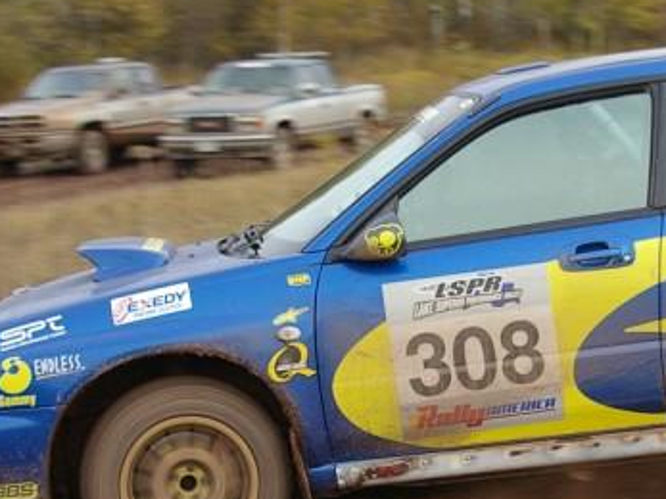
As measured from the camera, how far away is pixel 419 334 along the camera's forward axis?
579 centimetres

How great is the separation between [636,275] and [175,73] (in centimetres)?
3414

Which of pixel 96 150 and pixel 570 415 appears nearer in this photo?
pixel 570 415

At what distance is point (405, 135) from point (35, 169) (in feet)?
65.1

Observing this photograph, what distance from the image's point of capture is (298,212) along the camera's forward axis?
6.48 m

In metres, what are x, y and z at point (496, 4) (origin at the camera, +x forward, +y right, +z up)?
(46.79, 4.47, 6.68)

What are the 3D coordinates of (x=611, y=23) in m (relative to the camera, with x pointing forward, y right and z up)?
(45.29, 7.41, 6.02)

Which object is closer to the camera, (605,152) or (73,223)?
(605,152)

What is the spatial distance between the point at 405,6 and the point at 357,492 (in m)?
40.6

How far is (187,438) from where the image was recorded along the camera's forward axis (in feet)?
19.4

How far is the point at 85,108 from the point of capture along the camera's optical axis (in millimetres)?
24551

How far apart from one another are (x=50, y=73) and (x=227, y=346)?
20215 mm

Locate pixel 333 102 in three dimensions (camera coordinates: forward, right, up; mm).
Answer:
(23752, 12, 2017)

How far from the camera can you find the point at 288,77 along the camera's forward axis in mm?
23635

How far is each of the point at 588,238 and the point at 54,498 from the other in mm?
2075

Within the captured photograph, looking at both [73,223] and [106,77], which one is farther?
[106,77]

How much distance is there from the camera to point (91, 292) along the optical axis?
20.1ft

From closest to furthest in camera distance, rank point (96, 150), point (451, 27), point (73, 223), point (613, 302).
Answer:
1. point (613, 302)
2. point (73, 223)
3. point (96, 150)
4. point (451, 27)

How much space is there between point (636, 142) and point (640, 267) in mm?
477

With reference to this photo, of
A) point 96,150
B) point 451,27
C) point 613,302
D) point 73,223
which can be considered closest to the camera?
point 613,302

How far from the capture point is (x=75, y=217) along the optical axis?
49.4 ft

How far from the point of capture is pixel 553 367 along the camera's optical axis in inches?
227

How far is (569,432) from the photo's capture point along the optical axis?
5.81m
